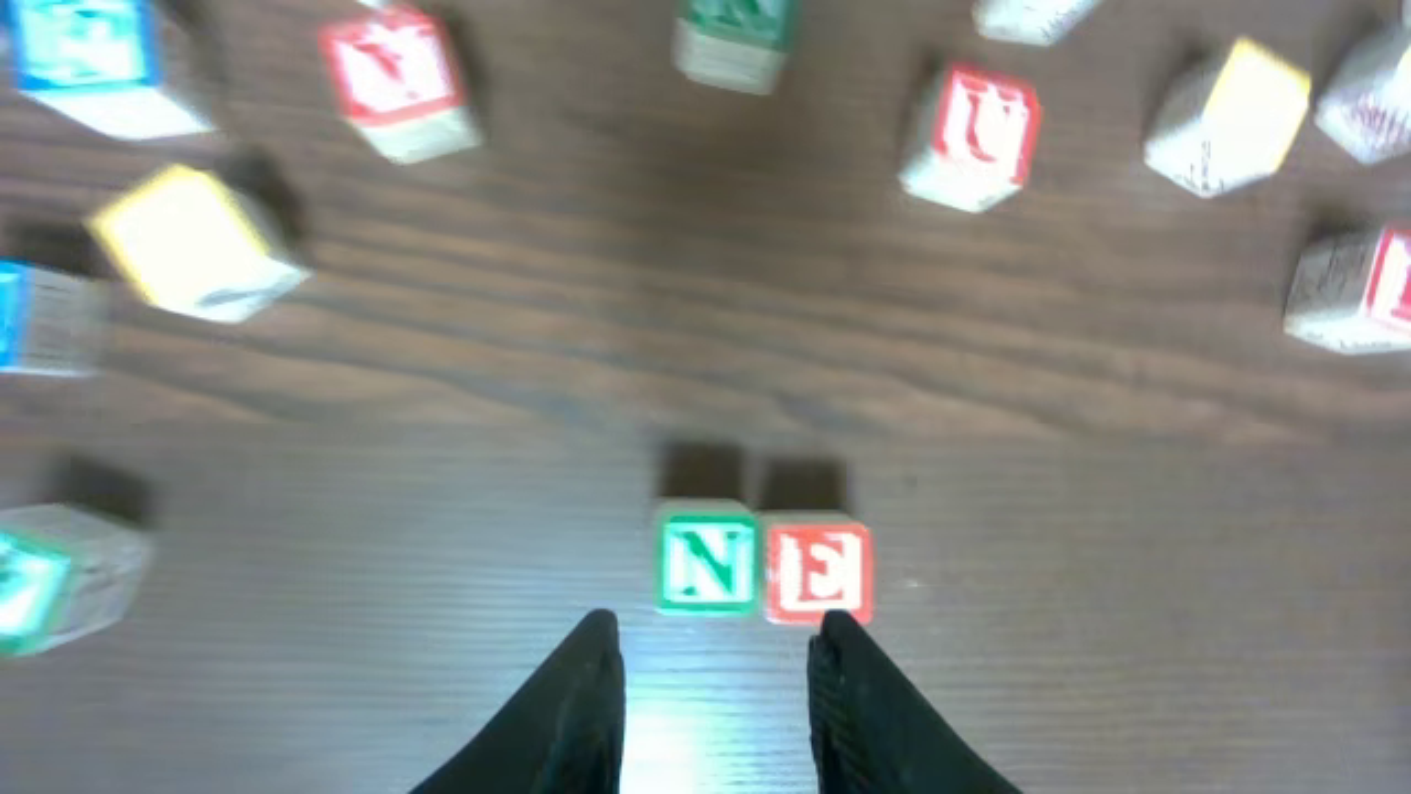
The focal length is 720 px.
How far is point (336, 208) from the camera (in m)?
0.231
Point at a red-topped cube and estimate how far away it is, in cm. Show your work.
Location: (982, 113)
Edges: (955, 208), (993, 74)
Apparent size = √((993 − 955)² + (208 − 74)²) = 139 px
True size ≈ 4.3 cm
Distance from the camera = focal length × true size / apparent size = 720 × 4.3 / 139 = 22.3 cm
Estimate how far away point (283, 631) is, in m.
0.226
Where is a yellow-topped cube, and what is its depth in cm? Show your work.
Location: (188, 239)
Edges: (138, 290), (259, 205)
Apparent size = √((259 − 138)² + (290 − 205)²) = 148 px
True size ≈ 4.0 cm
Distance from the camera = focal length × true size / apparent size = 720 × 4.0 / 148 = 19.5 cm
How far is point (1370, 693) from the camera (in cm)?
26.5
